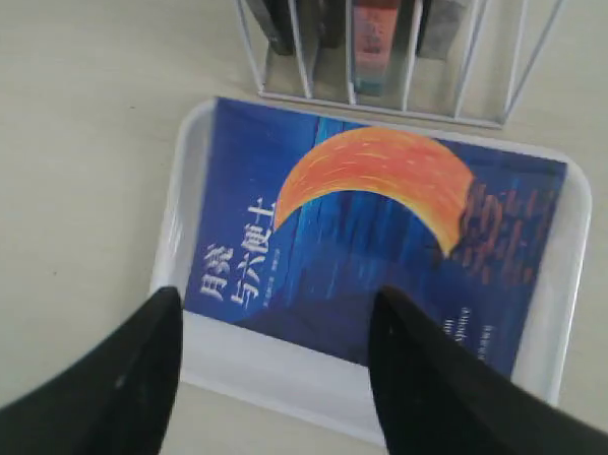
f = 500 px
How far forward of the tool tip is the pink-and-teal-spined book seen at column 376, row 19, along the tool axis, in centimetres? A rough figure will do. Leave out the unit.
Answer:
11
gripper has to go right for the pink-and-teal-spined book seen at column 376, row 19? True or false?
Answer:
true
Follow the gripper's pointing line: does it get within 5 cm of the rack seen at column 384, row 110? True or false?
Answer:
false
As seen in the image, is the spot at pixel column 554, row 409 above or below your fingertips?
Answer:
below
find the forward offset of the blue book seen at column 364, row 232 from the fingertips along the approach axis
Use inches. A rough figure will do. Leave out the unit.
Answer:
7
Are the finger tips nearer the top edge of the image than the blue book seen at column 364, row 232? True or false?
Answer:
false
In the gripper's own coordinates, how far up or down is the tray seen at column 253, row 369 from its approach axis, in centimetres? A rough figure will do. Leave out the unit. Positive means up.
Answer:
-16
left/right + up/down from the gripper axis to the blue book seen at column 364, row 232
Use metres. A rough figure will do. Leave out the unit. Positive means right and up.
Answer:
[0.06, -0.06]
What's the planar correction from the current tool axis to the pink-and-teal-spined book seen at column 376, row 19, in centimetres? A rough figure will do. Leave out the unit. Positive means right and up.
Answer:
[4, 7]
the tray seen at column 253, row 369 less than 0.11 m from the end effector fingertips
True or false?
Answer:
false
